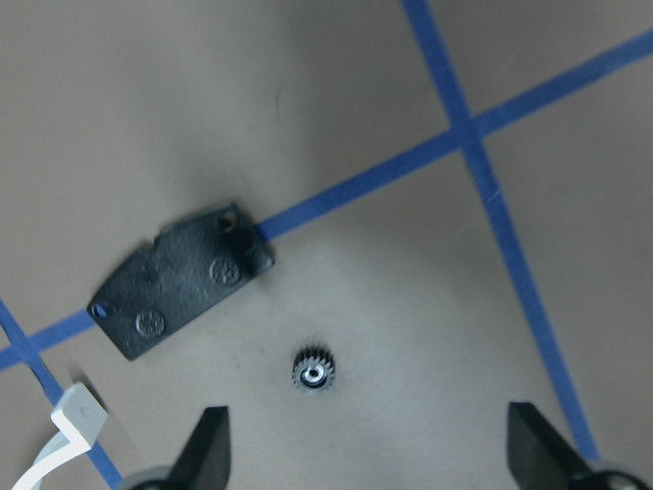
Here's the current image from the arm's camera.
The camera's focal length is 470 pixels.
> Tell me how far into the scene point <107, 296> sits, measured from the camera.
22.8 centimetres
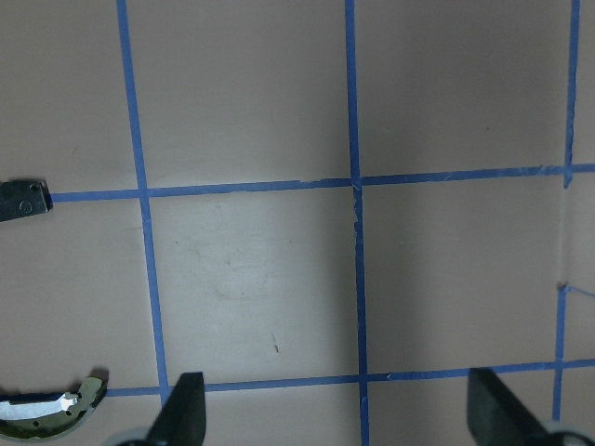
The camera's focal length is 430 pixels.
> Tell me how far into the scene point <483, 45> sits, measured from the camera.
46.7 centimetres
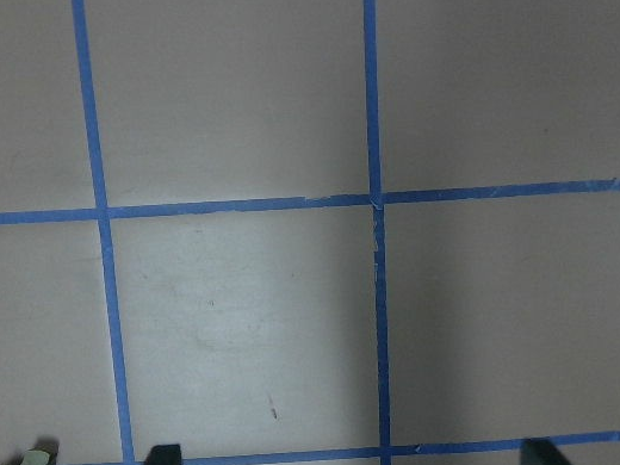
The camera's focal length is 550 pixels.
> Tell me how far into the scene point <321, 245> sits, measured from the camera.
49.2 centimetres
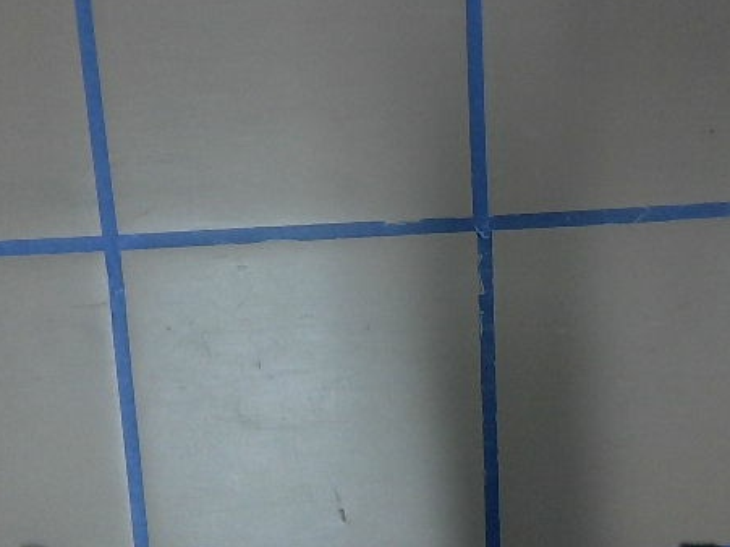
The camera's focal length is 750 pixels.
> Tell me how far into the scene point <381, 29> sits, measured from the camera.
47.1 centimetres
